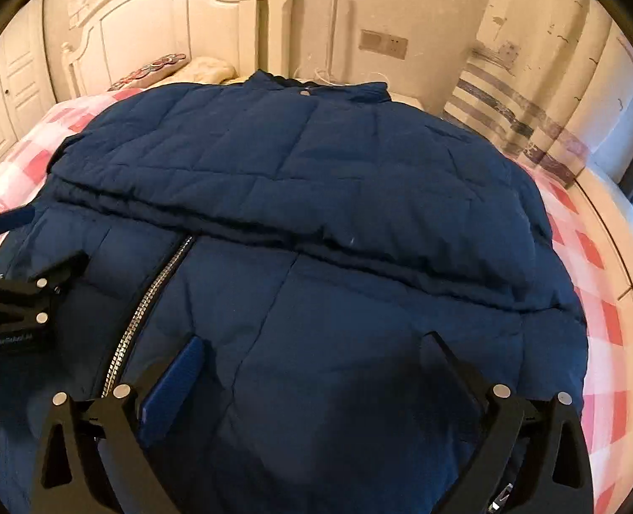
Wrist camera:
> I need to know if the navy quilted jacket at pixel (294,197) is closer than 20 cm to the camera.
Yep.
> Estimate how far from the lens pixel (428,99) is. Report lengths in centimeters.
About 80.5 cm.
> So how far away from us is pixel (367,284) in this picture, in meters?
About 0.114 m.
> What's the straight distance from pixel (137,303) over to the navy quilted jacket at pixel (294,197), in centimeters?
About 9.1 cm.
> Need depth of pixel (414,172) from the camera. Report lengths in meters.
About 0.112 m.
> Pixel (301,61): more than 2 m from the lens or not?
Nope.
